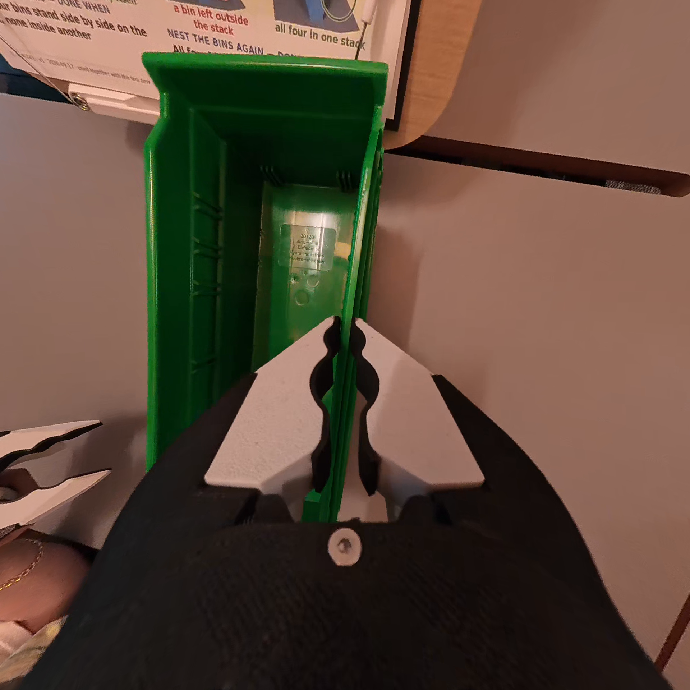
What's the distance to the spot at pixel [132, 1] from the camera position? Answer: 165 millimeters
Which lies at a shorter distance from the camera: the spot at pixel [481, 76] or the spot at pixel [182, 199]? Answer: The spot at pixel [182, 199]
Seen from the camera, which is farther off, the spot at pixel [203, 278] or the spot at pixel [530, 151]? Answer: The spot at pixel [530, 151]
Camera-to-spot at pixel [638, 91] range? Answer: 259 millimeters
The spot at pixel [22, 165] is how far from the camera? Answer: 343 millimeters
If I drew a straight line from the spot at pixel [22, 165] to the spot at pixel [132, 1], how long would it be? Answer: 317 millimeters
